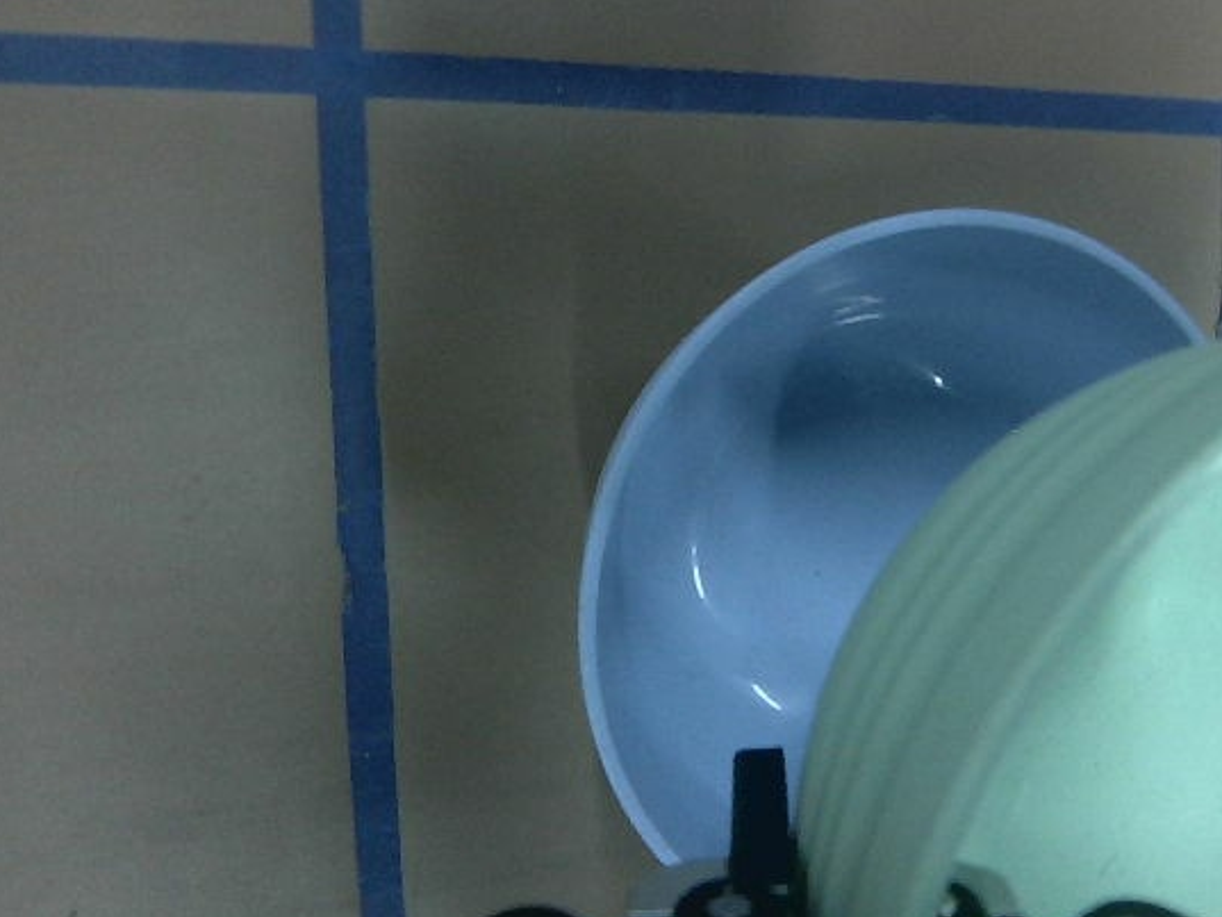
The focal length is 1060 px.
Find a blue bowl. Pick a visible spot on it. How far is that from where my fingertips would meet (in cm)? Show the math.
Where the fingertips would meet: pixel (802, 817), depth ≈ 16.0 cm
Blue bowl: pixel (829, 526), depth ≈ 26.6 cm
Forward = object depth - fingertip depth = 26.6 - 16.0 = 10.6 cm
Right of the fingertips ≈ 1.5 cm
Down from the fingertips ≈ -3.5 cm
Distance = √(forward² + right² + down²) = √(10.6² + 1.5² + (-3.5)²) = 11.3 cm
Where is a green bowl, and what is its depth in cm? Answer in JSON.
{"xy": [1170, 683], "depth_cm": 17.3}
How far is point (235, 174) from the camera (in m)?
0.22
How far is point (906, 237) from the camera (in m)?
0.20
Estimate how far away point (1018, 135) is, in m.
0.28
